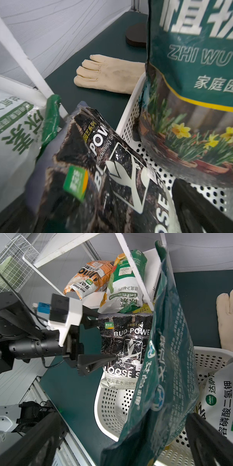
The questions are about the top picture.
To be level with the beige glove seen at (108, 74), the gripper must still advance 33.4 cm.
